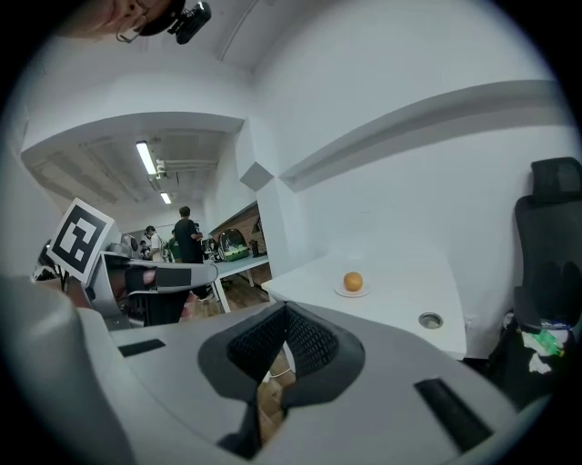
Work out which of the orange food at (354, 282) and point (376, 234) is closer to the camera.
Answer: orange food at (354, 282)
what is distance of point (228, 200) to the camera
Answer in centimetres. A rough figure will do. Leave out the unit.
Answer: 249
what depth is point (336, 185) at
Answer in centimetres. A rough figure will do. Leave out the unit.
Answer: 90
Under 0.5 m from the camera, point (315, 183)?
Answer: nope
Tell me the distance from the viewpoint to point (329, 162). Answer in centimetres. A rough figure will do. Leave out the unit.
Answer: 90
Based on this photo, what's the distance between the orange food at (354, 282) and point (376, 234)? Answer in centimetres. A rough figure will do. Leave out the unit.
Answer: 45
